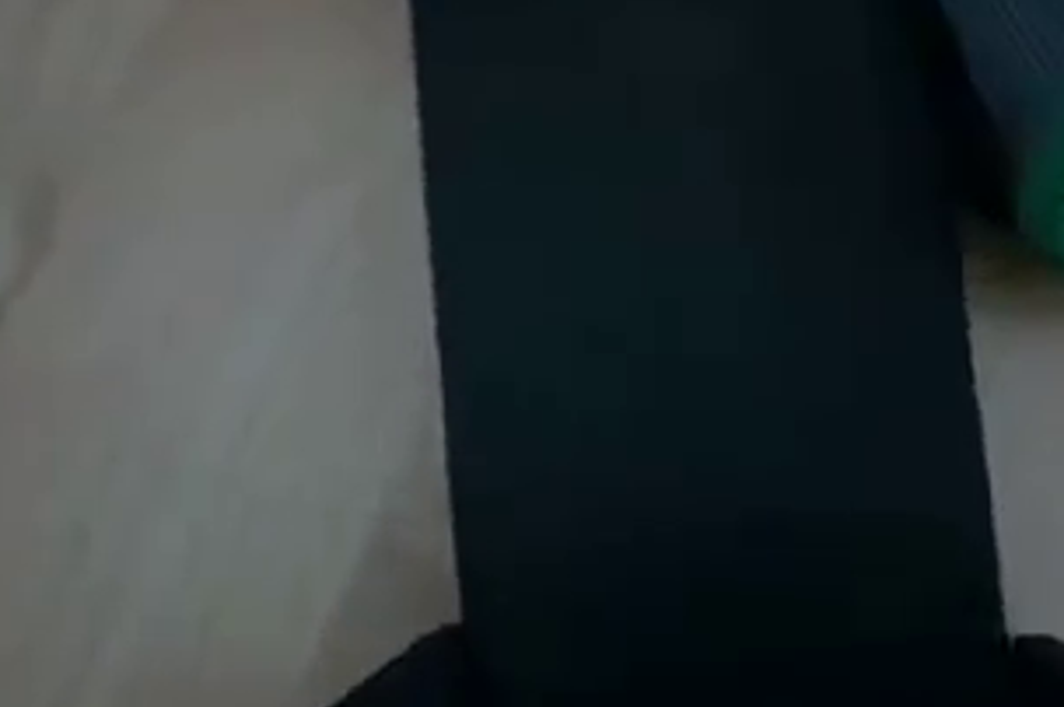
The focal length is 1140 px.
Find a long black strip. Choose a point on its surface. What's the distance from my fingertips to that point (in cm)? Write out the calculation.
Where the fingertips would meet: at (744, 675), depth ≈ 10.9 cm
Long black strip: at (715, 456), depth ≈ 10.7 cm
Forward = object depth − fingertip depth = 10.7 − 10.9 = -0.2 cm
Right of the fingertips ≈ -0.3 cm
Down from the fingertips ≈ -2.1 cm
Straight-line distance = √(forward² + right² + down²) = √((-0.2)² + (-0.3)² + (-2.1)²) = 2.1 cm
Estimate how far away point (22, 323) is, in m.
0.119
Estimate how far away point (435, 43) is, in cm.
11.4
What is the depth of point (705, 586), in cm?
10.6
